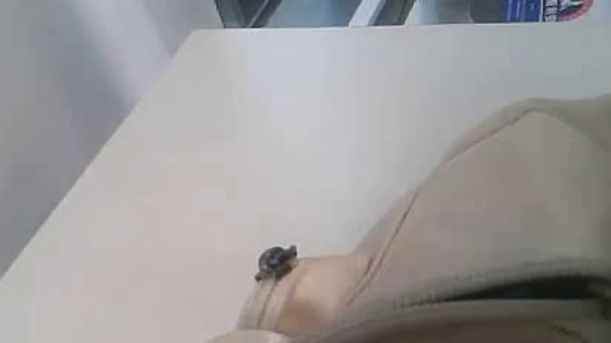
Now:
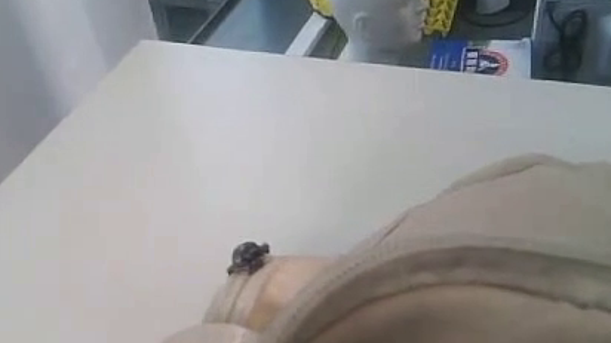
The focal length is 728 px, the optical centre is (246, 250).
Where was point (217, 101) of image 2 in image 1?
[272, 85]
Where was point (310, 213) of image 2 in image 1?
[370, 193]
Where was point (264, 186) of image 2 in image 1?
[323, 169]
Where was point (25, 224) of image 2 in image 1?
[94, 227]
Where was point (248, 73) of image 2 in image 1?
[302, 52]
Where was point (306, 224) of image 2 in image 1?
[366, 205]
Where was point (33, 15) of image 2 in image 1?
[89, 18]
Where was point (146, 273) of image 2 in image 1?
[209, 268]
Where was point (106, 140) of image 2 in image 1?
[166, 135]
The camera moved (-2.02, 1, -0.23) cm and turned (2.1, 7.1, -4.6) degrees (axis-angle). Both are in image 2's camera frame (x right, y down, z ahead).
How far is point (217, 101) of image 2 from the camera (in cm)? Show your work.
Match in image 1: (272, 85)
Lens distortion: small
Without the rotation = (272, 85) rotated by (-2.1, -7.1, 4.6) degrees = (194, 111)
Shift in x = 194 − 217 = -23 px
Pixels from centre = 194 − 246 = -52 px
Depth = (focal length × move right − pixels from centre × move ahead) / shift = (728 × (-2.02) − (-52) × (-0.23)) / (-23) = (-1470.56 − 11.96) / (-23) = -1482.52 / (-23) = 64.5 cm
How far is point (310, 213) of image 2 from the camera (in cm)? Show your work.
Match in image 1: (370, 193)
Lens distortion: small
Without the rotation = (370, 193) rotated by (-2.1, -7.1, 4.6) degrees = (282, 227)
Shift in x = 282 − 310 = -28 px
Pixels from centre = 282 − 246 = 36 px
Depth = (focal length × move right − pixels from centre × move ahead) / shift = (728 × (-2.02) − 36 × (-0.23)) / (-28) = (-1470.56 − (-8.28)) / (-28) = -1462.28 / (-28) = 52.2 cm
